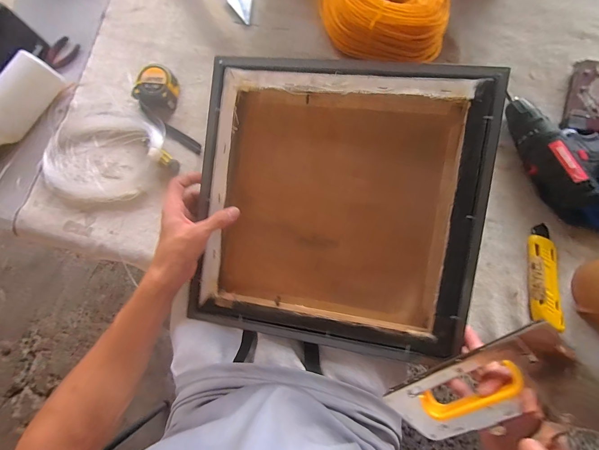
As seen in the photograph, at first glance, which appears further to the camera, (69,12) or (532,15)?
(69,12)

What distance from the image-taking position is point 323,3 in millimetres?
475

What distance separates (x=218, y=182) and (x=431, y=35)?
1.316ft

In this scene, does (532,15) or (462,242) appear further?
(532,15)

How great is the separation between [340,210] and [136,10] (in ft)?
1.953

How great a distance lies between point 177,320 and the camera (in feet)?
1.619

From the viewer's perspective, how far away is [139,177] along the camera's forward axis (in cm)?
46.1

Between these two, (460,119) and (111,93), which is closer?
(460,119)

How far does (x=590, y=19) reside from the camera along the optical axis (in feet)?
1.518

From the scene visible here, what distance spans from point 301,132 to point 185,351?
39.1 cm

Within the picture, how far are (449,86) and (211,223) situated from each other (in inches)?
12.09

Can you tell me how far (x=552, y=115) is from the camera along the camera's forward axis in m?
0.446

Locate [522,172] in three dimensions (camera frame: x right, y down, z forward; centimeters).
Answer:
(34.3, -8.1, 41.9)

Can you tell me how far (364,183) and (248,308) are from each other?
0.214 metres

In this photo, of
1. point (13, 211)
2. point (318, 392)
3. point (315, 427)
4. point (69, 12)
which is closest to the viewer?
point (315, 427)

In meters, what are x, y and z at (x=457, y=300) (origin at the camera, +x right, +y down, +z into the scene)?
(0.177, 0.085, 0.307)

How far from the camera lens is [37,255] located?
1.264m

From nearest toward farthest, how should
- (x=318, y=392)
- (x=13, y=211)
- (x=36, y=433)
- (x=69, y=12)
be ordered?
1. (x=36, y=433)
2. (x=318, y=392)
3. (x=13, y=211)
4. (x=69, y=12)

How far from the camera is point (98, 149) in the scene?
0.478m

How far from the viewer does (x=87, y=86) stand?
0.518 meters

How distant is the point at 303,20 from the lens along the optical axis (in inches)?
20.43

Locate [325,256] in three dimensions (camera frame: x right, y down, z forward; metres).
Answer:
(0.034, 0.041, 0.349)

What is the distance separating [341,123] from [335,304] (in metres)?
0.226
